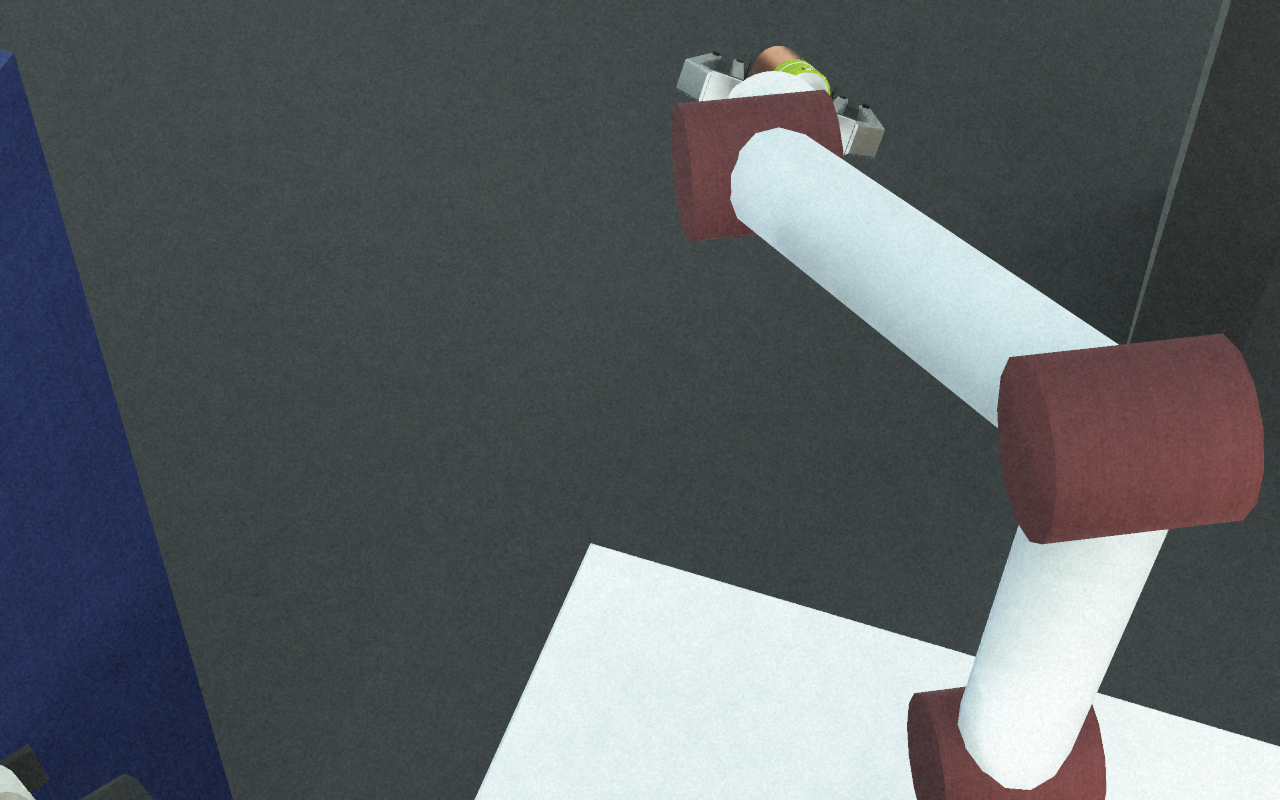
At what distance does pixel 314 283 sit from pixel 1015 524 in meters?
0.879

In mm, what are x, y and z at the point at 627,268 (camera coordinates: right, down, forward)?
(-15, -160, 2491)

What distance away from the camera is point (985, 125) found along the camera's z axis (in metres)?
2.659

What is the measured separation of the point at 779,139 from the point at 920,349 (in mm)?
193

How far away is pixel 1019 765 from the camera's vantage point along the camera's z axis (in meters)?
0.910

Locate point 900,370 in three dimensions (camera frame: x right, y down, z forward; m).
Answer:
(0.304, -0.034, 2.392)

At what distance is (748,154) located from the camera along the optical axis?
0.988 m

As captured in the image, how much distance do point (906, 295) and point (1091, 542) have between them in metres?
0.140

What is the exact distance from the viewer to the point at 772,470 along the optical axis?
229.6cm

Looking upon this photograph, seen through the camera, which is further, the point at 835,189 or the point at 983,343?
the point at 835,189

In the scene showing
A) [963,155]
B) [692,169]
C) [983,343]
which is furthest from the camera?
[963,155]

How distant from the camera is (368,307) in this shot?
2.446 meters

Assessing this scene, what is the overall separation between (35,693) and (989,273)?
80.7cm

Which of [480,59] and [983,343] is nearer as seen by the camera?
[983,343]

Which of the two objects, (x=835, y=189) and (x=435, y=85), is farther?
(x=435, y=85)

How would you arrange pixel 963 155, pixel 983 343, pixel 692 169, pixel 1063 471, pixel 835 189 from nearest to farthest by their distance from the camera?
pixel 1063 471, pixel 983 343, pixel 835 189, pixel 692 169, pixel 963 155

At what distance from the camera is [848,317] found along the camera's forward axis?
8.017 feet

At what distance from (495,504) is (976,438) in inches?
21.67

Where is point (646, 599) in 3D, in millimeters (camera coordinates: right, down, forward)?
(4, 122, 1251)

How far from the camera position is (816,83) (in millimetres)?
1274

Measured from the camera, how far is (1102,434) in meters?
0.710

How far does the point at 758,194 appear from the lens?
96.8 cm

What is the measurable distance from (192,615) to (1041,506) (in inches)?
61.91
